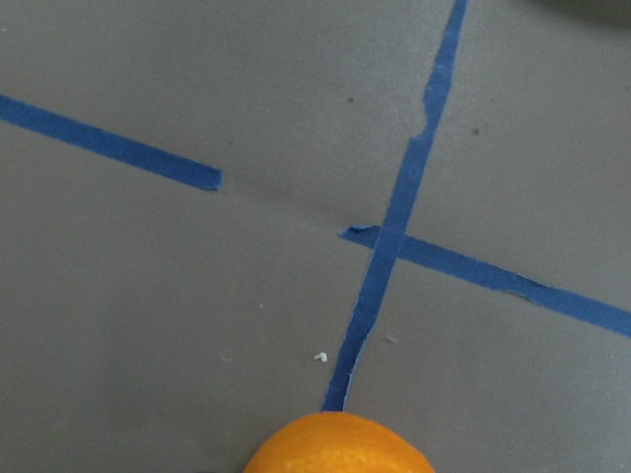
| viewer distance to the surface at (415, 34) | 0.199 meters |
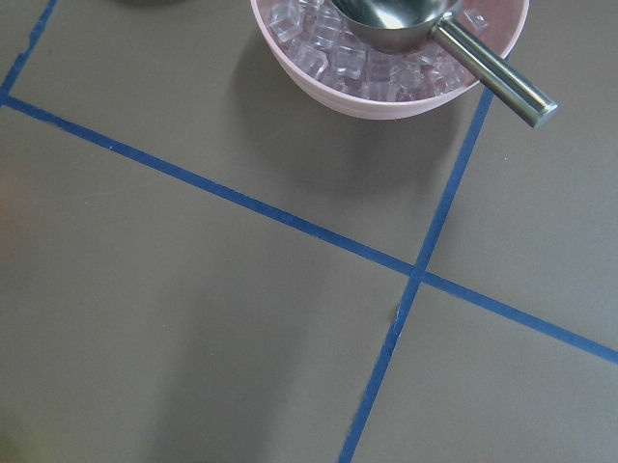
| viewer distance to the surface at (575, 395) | 0.368 meters |
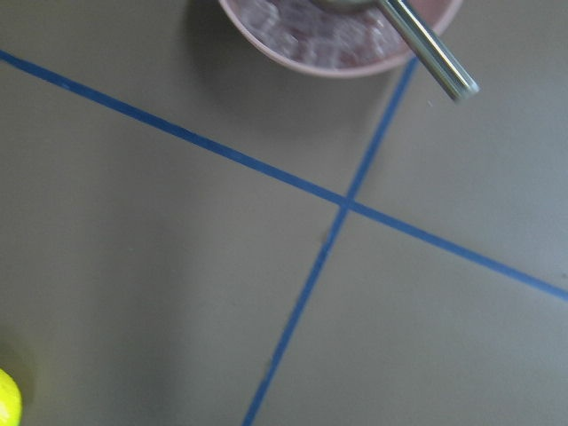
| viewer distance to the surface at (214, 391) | 0.422 meters |
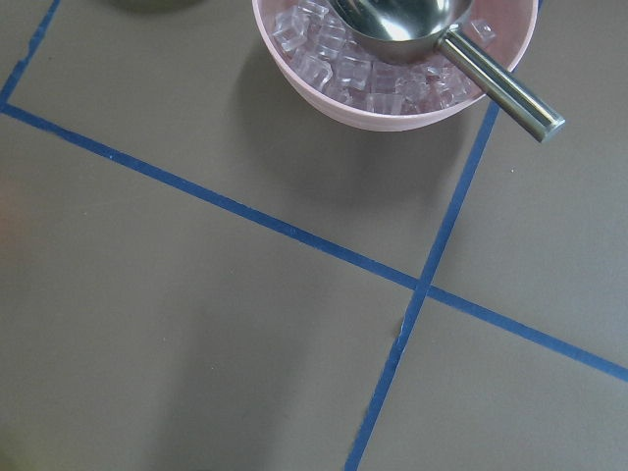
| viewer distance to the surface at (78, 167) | 0.391 meters |
